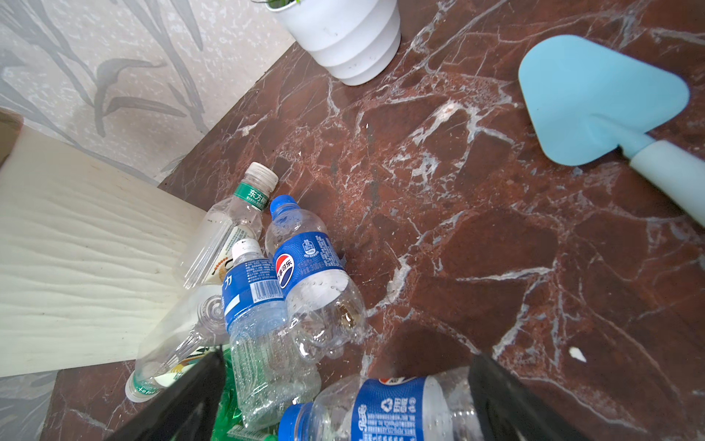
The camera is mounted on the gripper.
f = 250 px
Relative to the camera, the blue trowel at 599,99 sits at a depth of 17cm.
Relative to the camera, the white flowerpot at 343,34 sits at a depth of 24cm.
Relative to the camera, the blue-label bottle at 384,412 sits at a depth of 13cm.
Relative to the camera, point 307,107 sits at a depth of 36cm.
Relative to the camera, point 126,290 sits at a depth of 27cm.
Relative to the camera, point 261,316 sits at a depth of 21cm.
